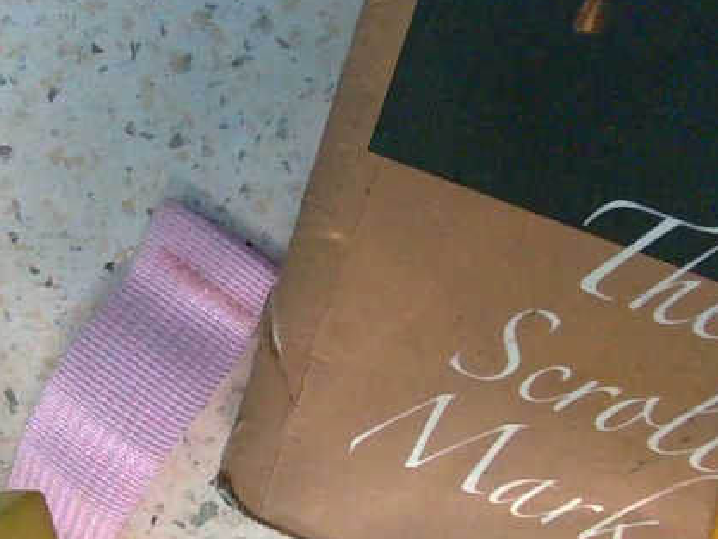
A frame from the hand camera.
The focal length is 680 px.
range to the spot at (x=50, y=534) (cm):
9.5
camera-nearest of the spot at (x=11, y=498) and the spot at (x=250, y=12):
spot at (x=11, y=498)
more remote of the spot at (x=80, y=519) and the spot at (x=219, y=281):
spot at (x=80, y=519)
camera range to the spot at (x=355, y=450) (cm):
10.4
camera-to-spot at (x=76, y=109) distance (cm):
12.1
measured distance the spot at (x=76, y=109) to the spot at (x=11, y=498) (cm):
6.8
